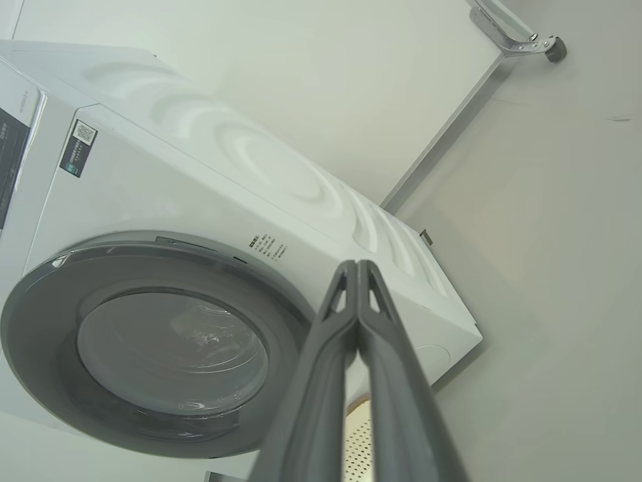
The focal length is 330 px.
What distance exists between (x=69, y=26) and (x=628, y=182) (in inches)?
51.92

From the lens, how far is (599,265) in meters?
0.466

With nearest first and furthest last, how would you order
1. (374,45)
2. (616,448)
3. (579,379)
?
(616,448)
(579,379)
(374,45)

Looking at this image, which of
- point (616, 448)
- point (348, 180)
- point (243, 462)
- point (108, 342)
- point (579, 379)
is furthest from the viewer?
point (348, 180)

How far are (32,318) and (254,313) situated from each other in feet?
0.912

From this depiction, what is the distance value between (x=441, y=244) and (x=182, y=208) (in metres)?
0.618

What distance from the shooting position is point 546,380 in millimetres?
454

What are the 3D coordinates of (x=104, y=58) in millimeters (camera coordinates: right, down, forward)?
(-315, -266, 494)

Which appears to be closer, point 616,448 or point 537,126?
point 616,448

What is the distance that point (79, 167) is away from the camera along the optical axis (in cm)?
36.9

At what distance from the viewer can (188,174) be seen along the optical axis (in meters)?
0.381

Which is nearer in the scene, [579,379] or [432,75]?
[579,379]

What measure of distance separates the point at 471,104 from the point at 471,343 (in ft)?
2.645

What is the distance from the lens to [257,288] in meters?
0.415

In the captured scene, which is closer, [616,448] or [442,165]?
[616,448]

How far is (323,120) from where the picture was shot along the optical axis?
0.976 m

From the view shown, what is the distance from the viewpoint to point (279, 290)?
42.2cm

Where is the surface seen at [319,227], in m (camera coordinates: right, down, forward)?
(-0.001, -0.019, 0.481)

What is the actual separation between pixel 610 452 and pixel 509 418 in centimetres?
13.4

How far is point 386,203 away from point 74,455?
4.205 feet

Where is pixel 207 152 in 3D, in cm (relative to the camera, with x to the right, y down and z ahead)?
(-14.7, -11.6, 44.5)

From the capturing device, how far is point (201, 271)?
406mm

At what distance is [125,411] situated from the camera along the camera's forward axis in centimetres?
57.0
